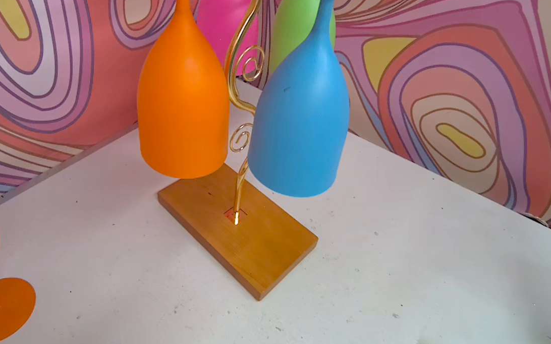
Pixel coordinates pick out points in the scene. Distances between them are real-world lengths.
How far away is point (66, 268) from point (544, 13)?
0.727 m

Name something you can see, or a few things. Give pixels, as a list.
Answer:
- wine glass rack [239, 238]

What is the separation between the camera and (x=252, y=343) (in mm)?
374

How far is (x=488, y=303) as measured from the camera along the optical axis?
462mm

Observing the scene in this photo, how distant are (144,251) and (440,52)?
56.9 centimetres

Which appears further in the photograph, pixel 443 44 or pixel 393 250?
pixel 443 44

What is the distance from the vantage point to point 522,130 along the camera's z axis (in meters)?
0.602

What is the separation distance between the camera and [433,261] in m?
0.500

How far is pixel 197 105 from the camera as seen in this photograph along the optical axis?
0.862 ft

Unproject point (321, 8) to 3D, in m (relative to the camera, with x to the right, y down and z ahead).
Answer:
(0.030, -0.102, 0.236)

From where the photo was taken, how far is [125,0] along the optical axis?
555 millimetres

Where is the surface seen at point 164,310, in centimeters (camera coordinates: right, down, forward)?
(-13.2, 15.4, 38.4)

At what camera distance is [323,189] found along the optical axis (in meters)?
0.300

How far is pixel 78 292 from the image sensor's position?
1.258 ft

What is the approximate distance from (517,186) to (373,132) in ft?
0.900

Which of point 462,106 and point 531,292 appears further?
point 462,106

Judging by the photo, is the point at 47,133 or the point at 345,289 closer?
the point at 345,289

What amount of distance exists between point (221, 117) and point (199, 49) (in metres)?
0.053
